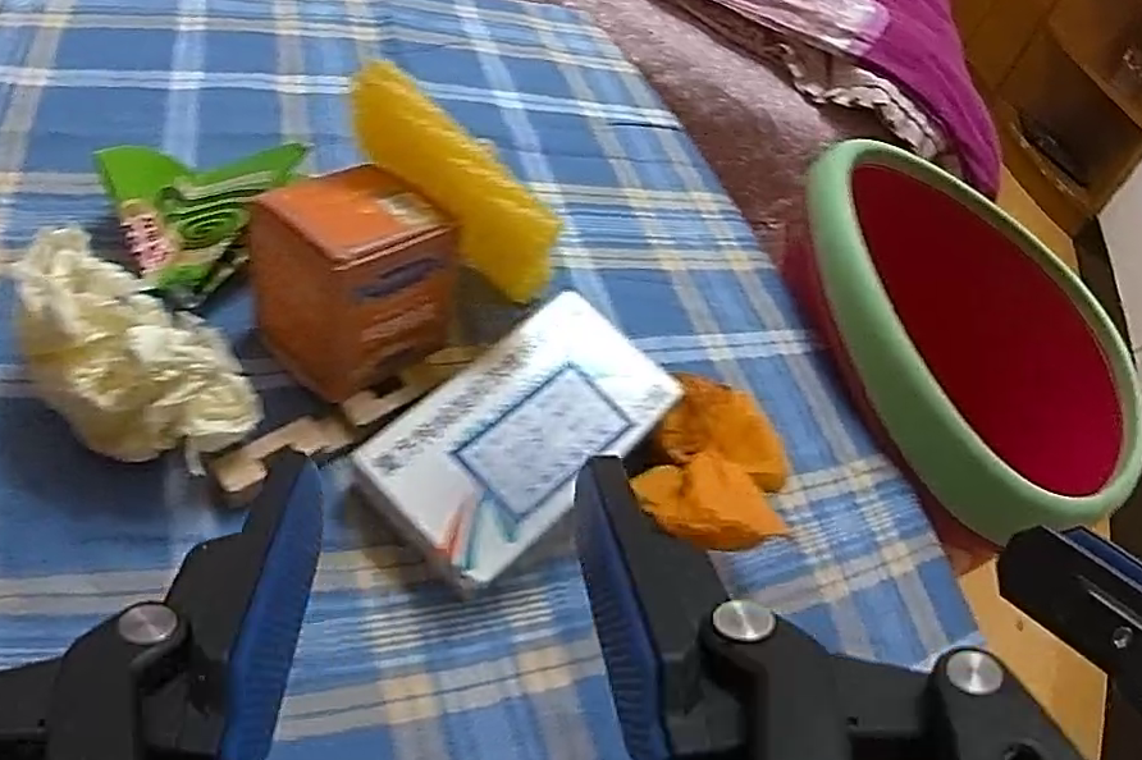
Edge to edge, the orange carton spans 0.06 m.
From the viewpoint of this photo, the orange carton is 0.20 m away.
